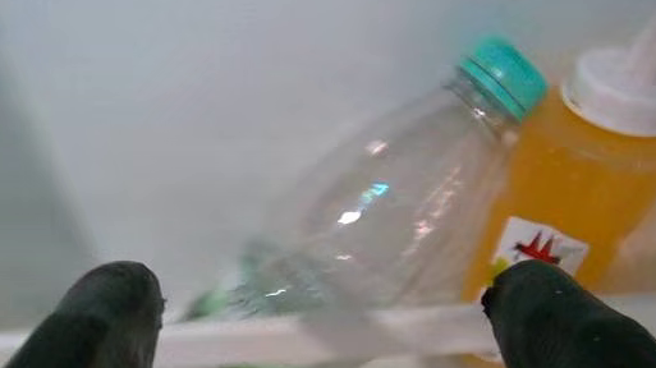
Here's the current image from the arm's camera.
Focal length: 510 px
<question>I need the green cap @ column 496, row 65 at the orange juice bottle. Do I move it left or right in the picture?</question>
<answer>right</answer>
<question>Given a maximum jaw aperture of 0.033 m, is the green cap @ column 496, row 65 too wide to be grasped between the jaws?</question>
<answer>No.</answer>
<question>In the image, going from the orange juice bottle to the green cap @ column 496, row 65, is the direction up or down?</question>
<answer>up</answer>
